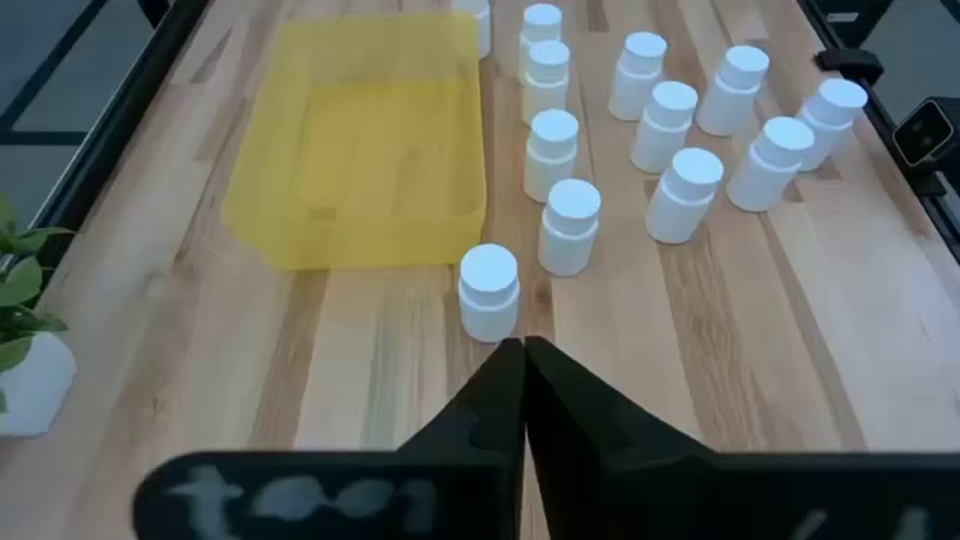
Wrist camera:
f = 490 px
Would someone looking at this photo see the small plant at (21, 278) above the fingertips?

Yes

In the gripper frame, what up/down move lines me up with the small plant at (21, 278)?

3.7 centimeters down

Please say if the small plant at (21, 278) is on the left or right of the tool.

Left

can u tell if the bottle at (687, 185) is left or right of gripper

Right

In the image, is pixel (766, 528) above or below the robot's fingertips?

Below

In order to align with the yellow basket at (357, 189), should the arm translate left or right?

Left

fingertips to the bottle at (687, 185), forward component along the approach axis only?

24.5 centimeters

